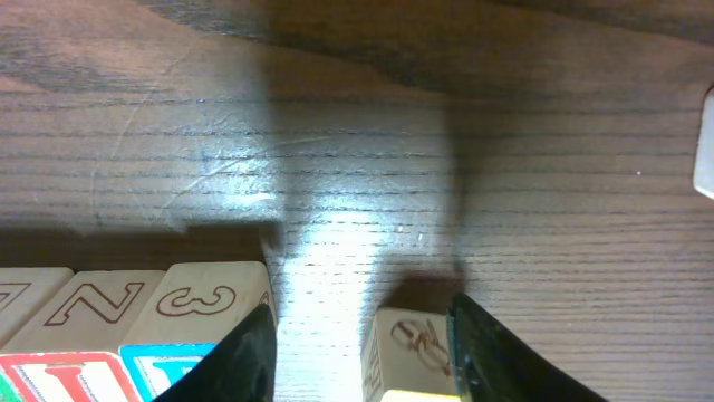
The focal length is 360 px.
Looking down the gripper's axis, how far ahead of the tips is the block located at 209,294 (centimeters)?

~0.6 cm

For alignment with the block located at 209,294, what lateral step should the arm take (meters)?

Left by 0.039 m

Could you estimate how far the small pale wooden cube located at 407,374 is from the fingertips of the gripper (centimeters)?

~2.0 cm

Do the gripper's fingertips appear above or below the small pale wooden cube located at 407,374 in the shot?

Above

